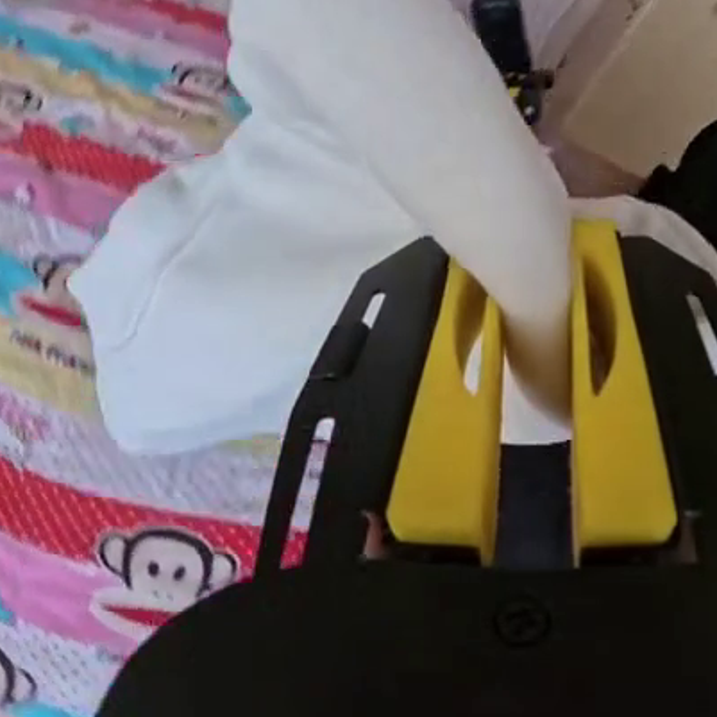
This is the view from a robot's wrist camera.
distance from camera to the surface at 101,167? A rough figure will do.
approx. 92cm

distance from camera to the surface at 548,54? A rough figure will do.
approx. 231cm

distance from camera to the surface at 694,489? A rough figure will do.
approx. 6cm

